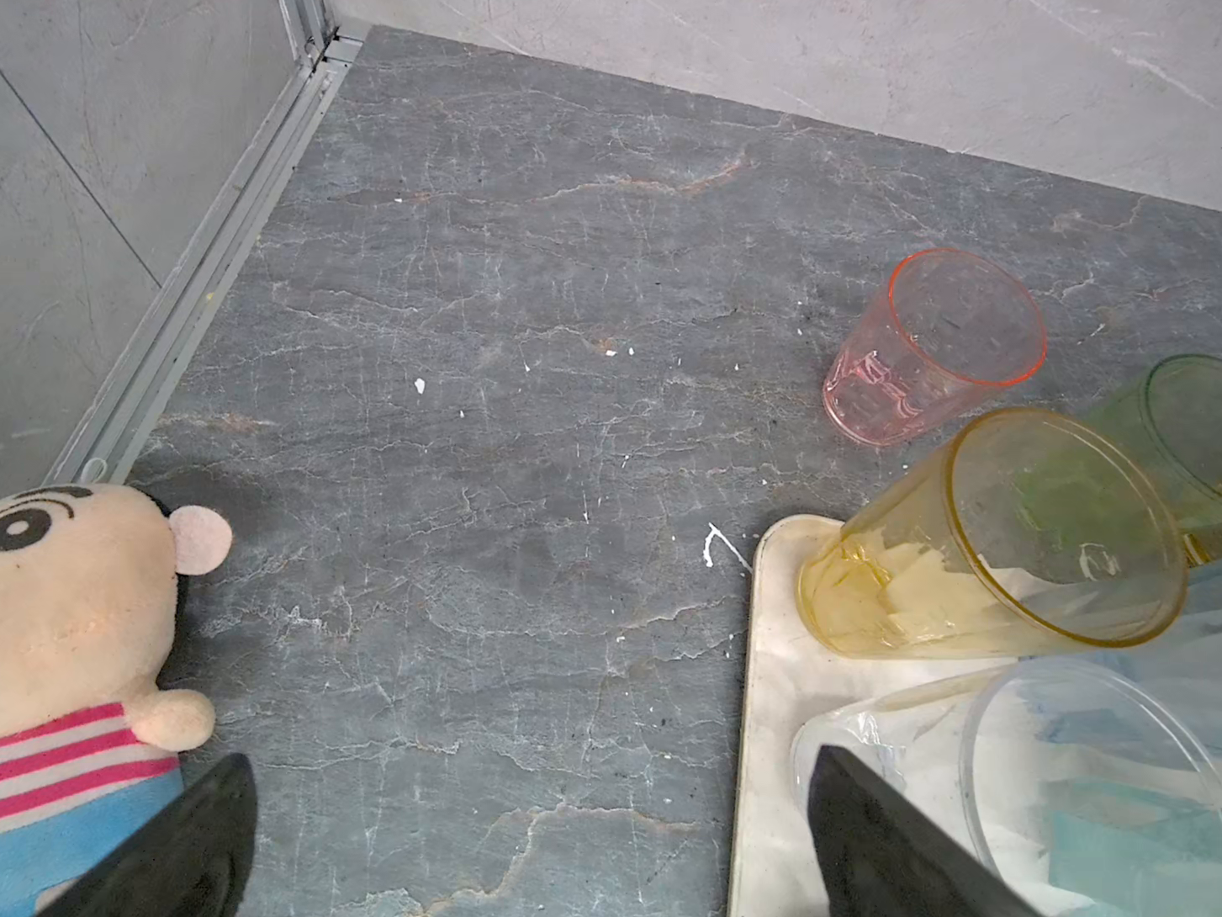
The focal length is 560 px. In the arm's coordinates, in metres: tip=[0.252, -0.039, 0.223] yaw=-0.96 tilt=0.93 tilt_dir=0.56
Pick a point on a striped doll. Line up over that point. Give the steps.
Striped doll: pixel (18, 620)
Spot straight below the gripper: (509, 777)
Offset right in the image ~ -0.193 m
Offset up in the image ~ 0.052 m
Image right, in the arm's axes = (cos(yaw), sin(yaw)) = (cos(-0.96), sin(-0.96)) = (0.574, -0.819)
Image up, in the arm's axes = (-sin(yaw), cos(yaw)) = (0.819, 0.574)
Move = offset right * image right + offset up * image up = -0.193 * (0.574, -0.819) + 0.052 * (0.819, 0.574) = (-0.068, 0.188) m
Goal = tip + move = (0.252, -0.039) + (-0.068, 0.188) = (0.184, 0.149) m
Length of the move = sqrt((-0.068)**2 + 0.188**2) = 0.200 m
Lined up to begin with (within 0.02 m)? 0.200 >= 0.02, so no
